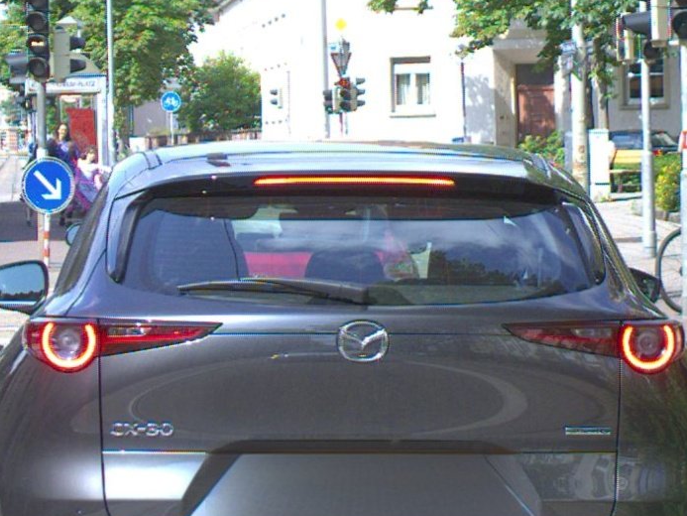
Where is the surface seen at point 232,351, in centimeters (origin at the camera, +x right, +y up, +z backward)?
(-25, -21, -755)

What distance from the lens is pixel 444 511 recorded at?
7.74m

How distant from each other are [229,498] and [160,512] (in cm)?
17

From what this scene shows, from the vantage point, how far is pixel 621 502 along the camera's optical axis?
7.79 meters

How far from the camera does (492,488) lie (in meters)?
7.78

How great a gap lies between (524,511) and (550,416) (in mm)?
228

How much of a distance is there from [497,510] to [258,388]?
2.00 feet

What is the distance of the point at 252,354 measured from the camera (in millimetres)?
7686

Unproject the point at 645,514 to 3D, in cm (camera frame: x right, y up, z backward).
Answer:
(68, -58, -772)

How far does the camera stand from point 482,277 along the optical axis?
8360 millimetres

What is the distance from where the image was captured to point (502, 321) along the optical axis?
776 centimetres

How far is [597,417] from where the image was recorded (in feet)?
25.3

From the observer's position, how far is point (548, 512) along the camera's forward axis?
7680 millimetres

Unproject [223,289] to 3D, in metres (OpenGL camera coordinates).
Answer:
(-0.29, -0.08, -8.32)

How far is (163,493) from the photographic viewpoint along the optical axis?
7.66 meters
